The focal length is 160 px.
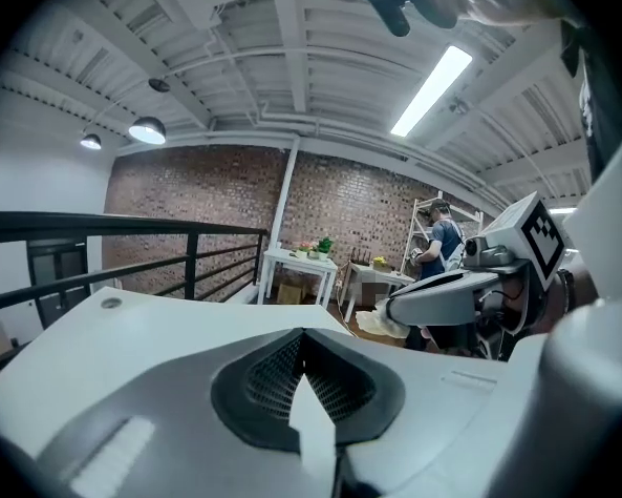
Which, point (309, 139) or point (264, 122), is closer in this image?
point (264, 122)

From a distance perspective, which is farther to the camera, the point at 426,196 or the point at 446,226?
the point at 426,196

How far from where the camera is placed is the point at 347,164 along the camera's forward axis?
2399mm

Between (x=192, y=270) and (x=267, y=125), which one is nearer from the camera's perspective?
(x=192, y=270)

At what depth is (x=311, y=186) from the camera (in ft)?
7.900

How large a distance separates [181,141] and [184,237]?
1932 mm

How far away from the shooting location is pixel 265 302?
6.675 ft

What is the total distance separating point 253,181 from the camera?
2394 mm

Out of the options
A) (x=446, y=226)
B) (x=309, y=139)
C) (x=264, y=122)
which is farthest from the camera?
(x=309, y=139)

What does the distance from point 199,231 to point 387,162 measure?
287.8 centimetres

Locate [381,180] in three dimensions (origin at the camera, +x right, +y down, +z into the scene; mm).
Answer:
(1172, -1151, 2434)

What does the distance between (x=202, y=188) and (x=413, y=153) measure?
3529mm

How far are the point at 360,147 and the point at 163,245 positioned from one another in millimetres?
4019

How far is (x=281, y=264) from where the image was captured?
8.092ft

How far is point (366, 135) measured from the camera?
2013 millimetres

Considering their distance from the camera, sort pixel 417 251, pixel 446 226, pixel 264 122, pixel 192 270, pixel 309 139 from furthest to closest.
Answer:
1. pixel 309 139
2. pixel 264 122
3. pixel 417 251
4. pixel 446 226
5. pixel 192 270

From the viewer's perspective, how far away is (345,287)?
250.5 cm

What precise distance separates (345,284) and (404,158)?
96.19 inches

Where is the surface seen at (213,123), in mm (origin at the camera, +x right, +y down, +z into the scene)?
(-1765, -2332, 2209)

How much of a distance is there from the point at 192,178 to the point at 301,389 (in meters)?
3.354

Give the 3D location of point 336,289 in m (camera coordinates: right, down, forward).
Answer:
(0.419, 0.667, 2.560)

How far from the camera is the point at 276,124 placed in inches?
77.51

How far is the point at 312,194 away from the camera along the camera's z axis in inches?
95.25
